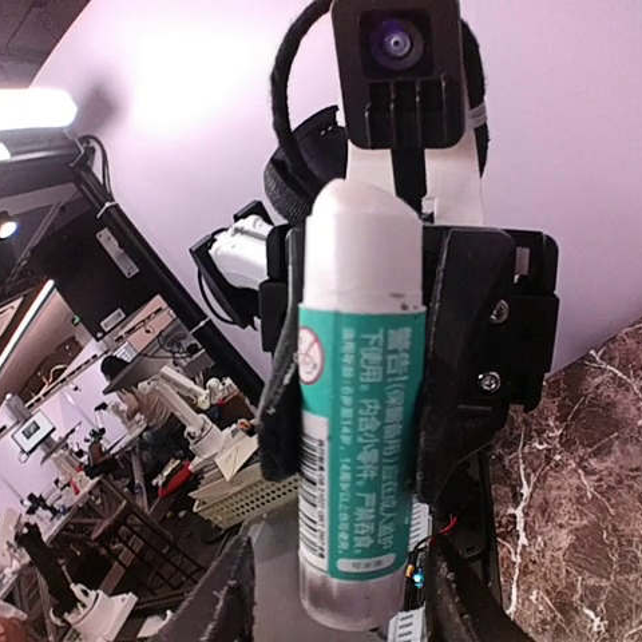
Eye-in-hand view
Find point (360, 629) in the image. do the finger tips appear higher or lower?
higher
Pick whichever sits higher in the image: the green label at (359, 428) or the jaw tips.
the green label at (359, 428)
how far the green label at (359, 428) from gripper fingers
38 mm
